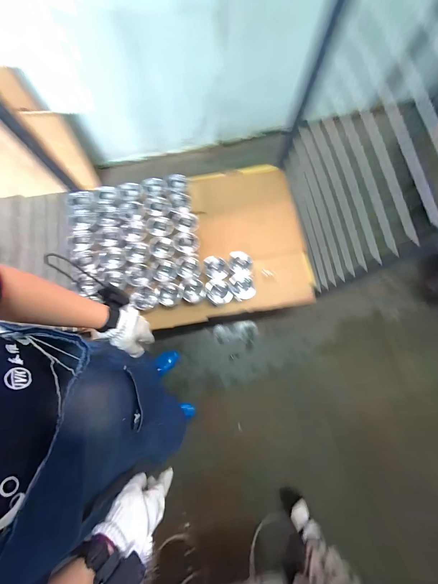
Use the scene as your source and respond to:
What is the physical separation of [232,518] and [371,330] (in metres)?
1.272

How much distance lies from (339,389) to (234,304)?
94.7 cm

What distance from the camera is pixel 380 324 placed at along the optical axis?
132.4cm

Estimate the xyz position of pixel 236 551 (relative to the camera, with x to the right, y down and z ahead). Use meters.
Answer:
(0.077, 1.129, 0.928)

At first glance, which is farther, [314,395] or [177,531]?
[314,395]

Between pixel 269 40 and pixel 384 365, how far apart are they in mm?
1815

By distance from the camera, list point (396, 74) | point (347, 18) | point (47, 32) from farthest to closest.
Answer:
point (396, 74) → point (347, 18) → point (47, 32)

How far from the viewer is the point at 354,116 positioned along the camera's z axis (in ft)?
4.382

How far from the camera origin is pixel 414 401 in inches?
44.64

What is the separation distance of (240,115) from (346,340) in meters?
1.638

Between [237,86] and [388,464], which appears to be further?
[237,86]

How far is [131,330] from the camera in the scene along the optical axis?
467mm

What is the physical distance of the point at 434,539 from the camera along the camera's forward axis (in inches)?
32.74

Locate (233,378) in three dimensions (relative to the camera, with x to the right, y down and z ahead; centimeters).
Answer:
(8.0, 46.4, 114.8)

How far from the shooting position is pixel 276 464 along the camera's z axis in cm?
117.1

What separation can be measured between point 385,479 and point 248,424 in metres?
0.688

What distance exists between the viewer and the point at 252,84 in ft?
4.054

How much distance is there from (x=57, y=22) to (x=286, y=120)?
4.212 ft

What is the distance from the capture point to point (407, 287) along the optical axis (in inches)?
49.41

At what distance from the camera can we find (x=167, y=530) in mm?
993

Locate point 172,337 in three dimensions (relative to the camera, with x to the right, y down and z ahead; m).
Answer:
(-0.257, 0.253, 1.176)

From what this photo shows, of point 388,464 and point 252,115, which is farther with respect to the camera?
point 252,115

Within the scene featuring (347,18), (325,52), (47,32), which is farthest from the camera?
(325,52)
